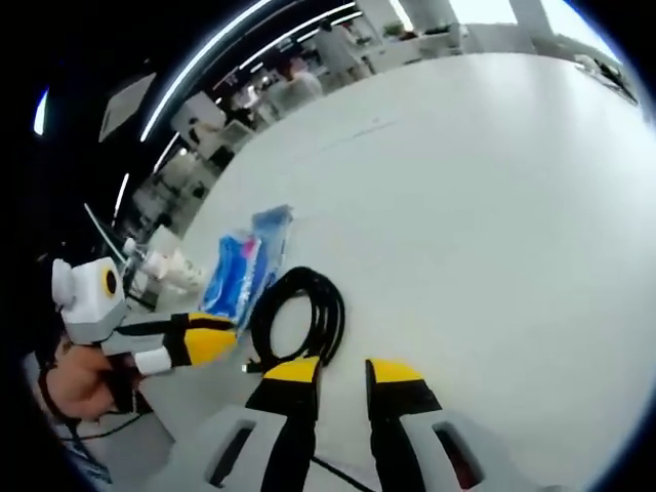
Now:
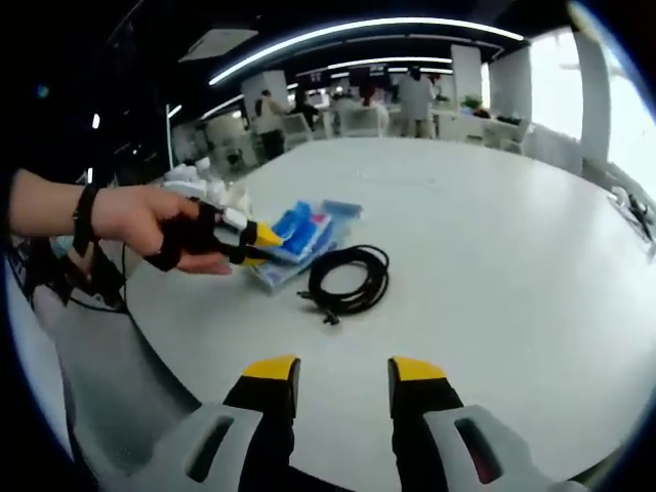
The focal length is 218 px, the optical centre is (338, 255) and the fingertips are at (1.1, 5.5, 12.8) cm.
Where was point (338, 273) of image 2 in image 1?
[284, 316]
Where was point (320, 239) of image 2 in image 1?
[255, 274]
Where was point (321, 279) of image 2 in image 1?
[265, 336]
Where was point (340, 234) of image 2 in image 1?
[276, 253]
